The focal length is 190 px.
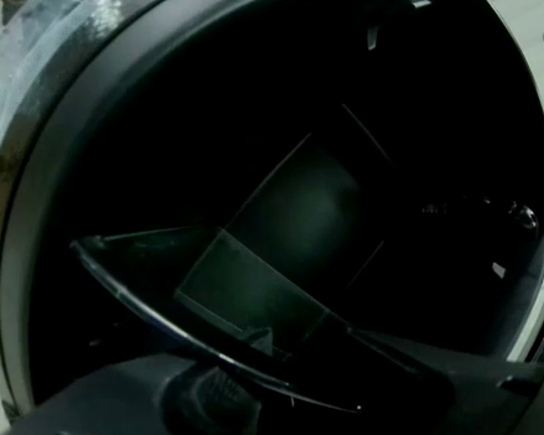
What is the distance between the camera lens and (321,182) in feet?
1.115

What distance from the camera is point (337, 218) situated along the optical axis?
34.5cm

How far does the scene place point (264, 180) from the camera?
13.08 inches

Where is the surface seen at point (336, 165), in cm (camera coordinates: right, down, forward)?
(12.0, -10.2, 33.9)

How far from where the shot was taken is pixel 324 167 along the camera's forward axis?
338mm

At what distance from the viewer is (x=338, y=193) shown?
1.123 ft

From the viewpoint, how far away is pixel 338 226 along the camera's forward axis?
13.62 inches

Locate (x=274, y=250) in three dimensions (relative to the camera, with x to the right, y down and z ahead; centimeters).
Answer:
(0.4, 6.1, 33.9)

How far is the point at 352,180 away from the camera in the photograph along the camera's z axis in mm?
342

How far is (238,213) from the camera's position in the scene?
333mm

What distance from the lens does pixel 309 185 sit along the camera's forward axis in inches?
13.34
